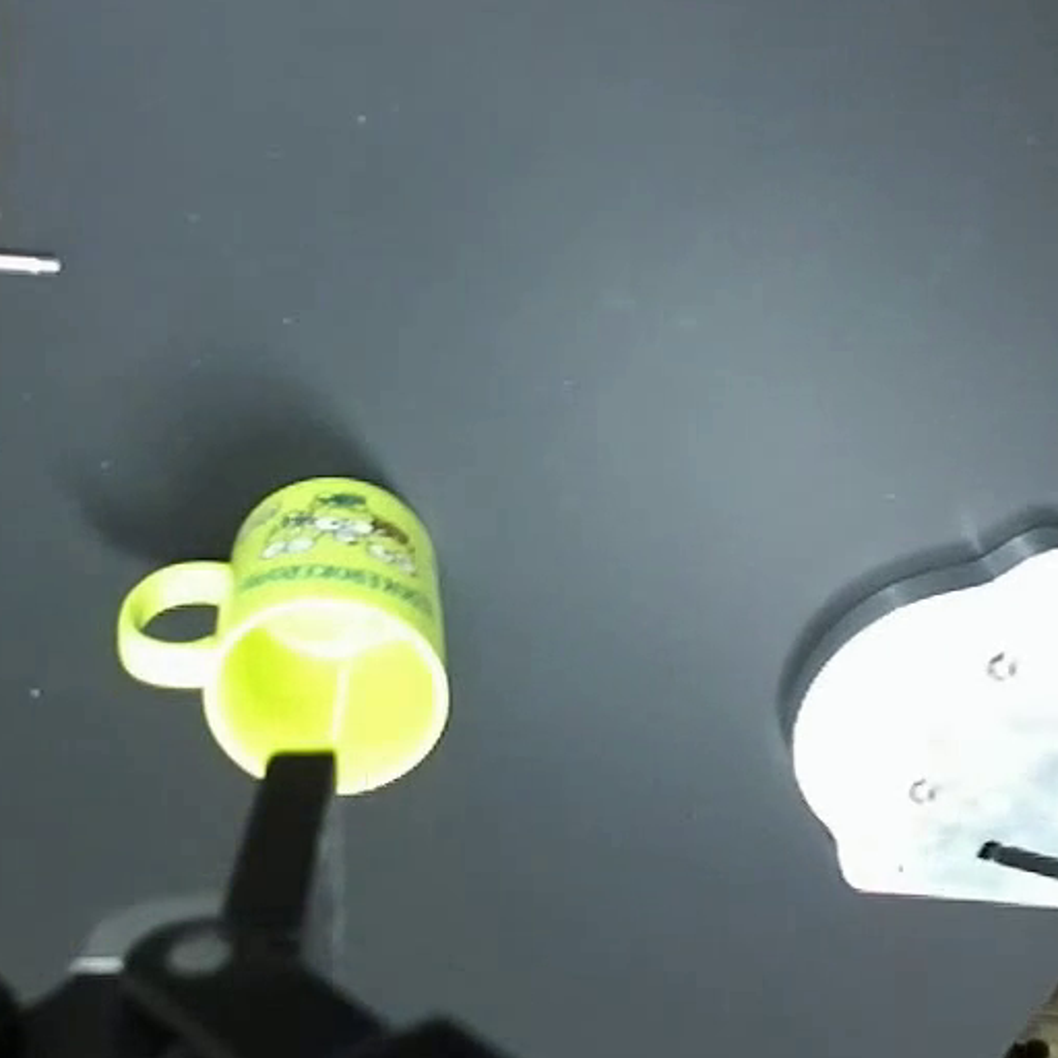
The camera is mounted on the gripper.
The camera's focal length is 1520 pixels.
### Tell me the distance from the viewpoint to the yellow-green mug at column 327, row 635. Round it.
58 cm

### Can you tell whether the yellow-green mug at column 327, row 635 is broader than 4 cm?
Yes

